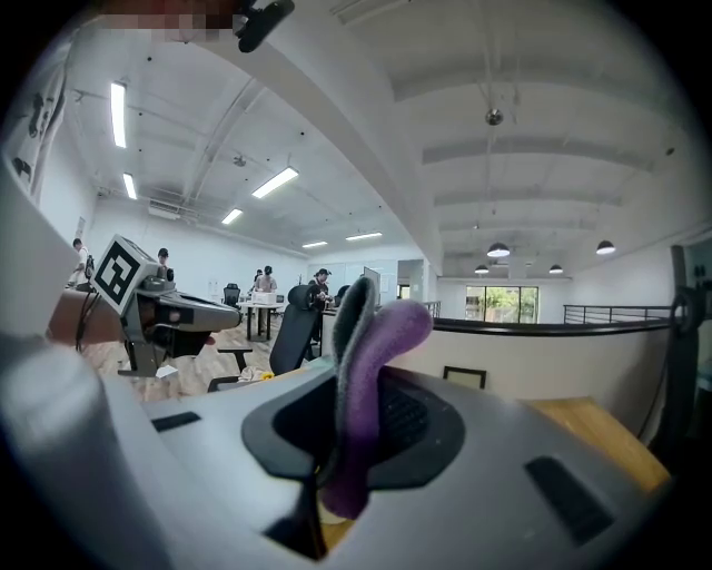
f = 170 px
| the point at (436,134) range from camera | 1.96 m |
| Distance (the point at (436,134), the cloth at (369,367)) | 3.29 m |
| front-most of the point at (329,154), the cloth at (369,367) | the cloth at (369,367) |
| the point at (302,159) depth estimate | 2.68 m |
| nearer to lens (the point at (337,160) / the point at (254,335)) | the point at (337,160) |
